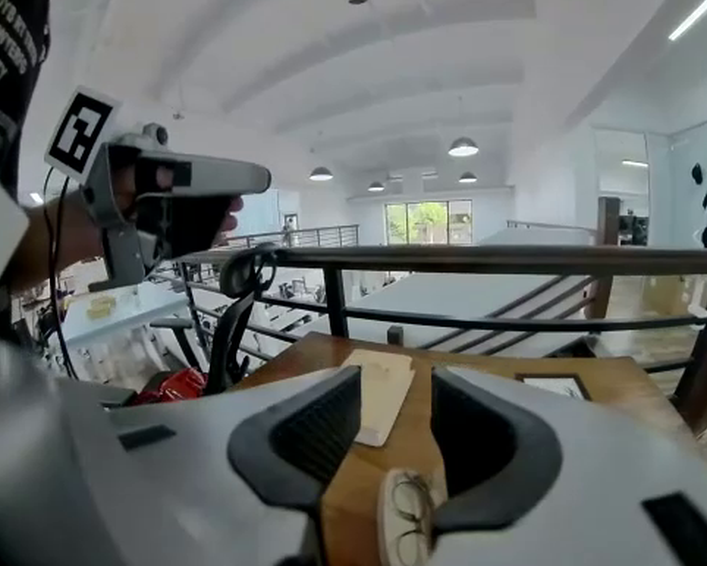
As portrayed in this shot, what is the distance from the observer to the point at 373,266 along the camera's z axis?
67.5 centimetres

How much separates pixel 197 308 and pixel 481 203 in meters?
6.167

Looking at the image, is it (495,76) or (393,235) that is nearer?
(495,76)

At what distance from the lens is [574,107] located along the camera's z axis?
1011 mm

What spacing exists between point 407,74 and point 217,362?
4.309 m

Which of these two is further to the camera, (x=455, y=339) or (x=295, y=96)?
(x=295, y=96)

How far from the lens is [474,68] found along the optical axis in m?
2.196

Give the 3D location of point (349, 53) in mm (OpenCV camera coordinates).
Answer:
(-216, -3242, 2228)

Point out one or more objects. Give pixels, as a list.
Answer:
- glasses (408,518)

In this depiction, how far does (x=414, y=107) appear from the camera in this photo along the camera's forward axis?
348.4 centimetres

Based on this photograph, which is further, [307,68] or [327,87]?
[327,87]

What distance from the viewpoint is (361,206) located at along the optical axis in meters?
5.813

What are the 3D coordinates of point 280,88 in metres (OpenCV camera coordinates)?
(-1.440, -3.326, 3.041)

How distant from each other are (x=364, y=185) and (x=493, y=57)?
422.8 centimetres

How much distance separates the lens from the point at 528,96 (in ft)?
6.661

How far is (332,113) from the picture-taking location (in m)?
3.839

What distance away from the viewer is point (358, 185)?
18.580 ft

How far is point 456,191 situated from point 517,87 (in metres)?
2.895
